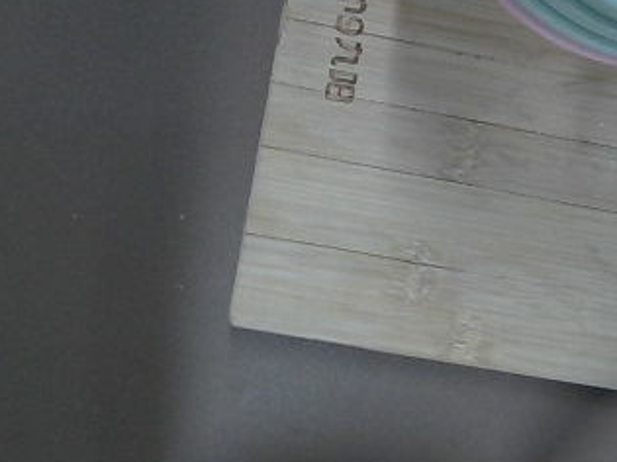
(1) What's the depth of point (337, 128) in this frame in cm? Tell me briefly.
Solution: About 31.1 cm.
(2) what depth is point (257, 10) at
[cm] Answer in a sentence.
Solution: The depth is 32.0 cm.
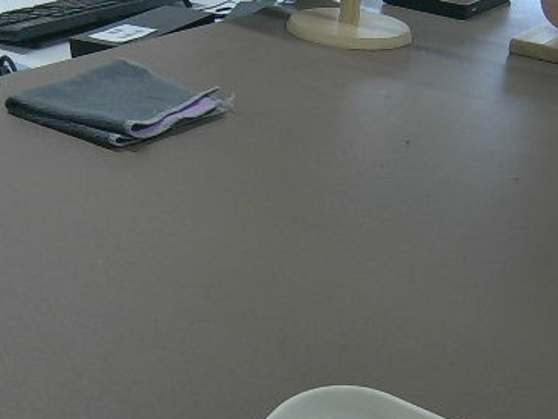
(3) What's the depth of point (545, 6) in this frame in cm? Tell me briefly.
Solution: About 84.0 cm.
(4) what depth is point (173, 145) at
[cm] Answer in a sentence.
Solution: The depth is 53.3 cm.
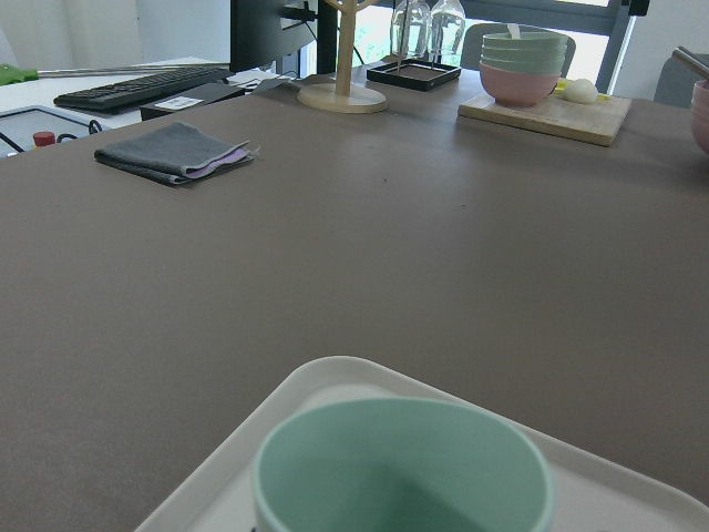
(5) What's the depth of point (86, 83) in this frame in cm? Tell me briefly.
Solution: About 121.8 cm.
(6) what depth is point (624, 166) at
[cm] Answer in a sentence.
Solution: The depth is 67.1 cm.
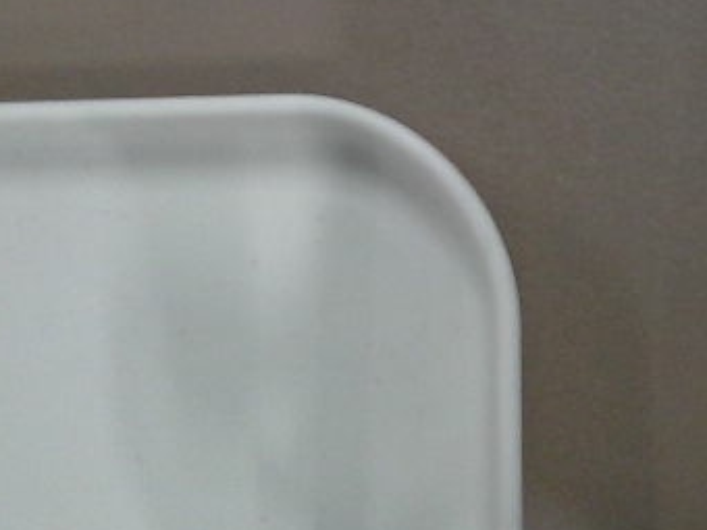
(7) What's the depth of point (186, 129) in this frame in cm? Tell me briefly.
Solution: About 15.4 cm.
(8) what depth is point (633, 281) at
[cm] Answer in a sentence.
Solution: The depth is 14.8 cm.
